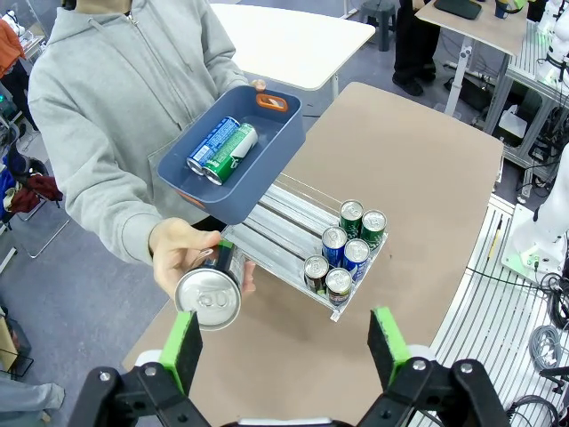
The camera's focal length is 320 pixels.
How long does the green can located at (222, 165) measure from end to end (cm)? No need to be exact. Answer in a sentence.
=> Based on the photo, the length of the green can located at (222, 165) is estimated at 14 centimetres.
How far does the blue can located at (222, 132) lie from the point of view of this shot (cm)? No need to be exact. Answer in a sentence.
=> The range from the camera to the blue can located at (222, 132) is 65 centimetres.
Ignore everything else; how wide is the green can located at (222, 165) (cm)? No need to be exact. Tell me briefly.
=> The green can located at (222, 165) is roughly 5 centimetres across.
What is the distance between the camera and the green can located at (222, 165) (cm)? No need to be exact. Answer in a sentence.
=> Measured from the camera, the green can located at (222, 165) is 61 centimetres away.
